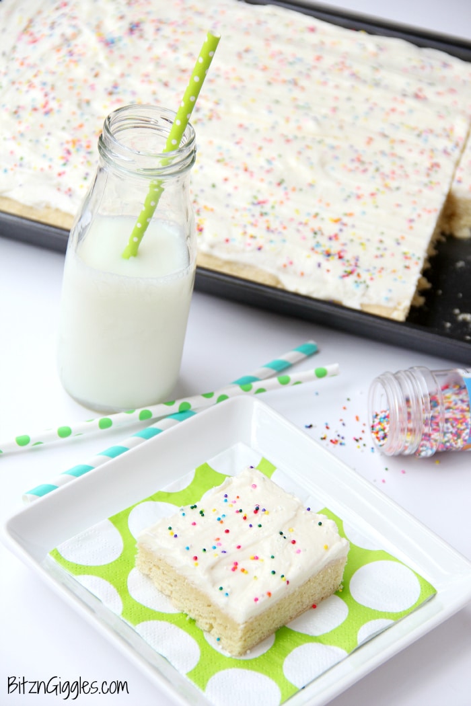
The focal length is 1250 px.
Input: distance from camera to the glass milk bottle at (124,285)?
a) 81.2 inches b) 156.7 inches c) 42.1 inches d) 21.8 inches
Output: d
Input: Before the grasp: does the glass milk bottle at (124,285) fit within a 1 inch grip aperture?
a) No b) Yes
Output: a
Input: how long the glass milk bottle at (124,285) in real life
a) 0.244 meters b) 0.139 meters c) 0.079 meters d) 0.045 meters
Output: b
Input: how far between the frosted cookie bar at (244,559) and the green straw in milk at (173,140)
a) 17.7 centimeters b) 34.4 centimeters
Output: a
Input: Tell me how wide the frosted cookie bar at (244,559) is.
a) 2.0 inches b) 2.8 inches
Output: b
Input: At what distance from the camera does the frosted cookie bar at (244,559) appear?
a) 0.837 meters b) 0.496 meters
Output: b
